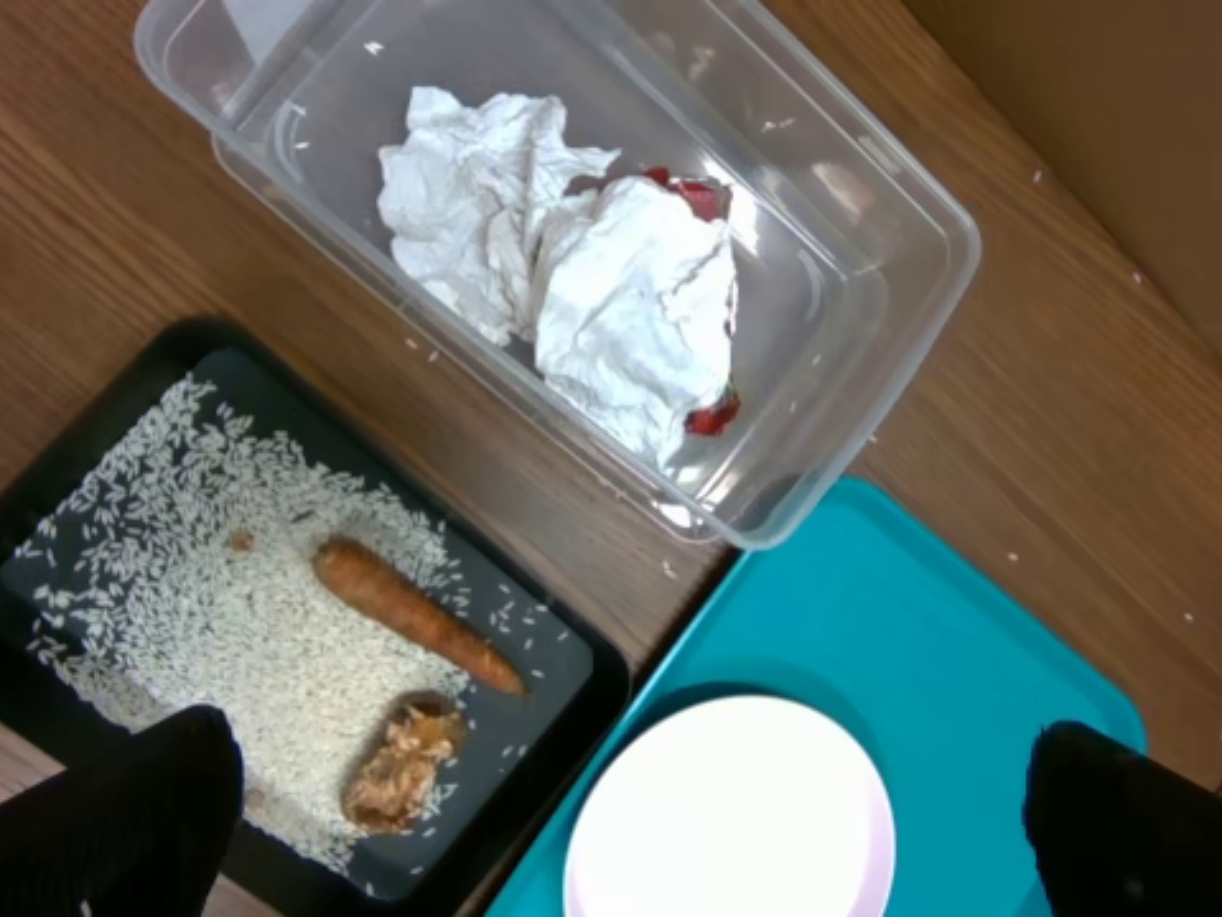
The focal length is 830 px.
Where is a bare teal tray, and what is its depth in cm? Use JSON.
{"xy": [856, 625], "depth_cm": 47.5}
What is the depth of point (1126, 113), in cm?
43.9
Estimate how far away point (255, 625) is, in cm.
39.3
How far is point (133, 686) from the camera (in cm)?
38.2
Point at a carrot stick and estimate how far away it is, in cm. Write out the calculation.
Position in the image: (360, 576)
Endpoints: (320, 547), (515, 694)
Apparent size = sqrt((515 - 320)^2 + (694 - 547)^2) = 244 px
Physical size ≈ 12.0 cm
Distance = focal length * physical size / apparent size = 830 * 12.0 / 244 = 40.8 cm
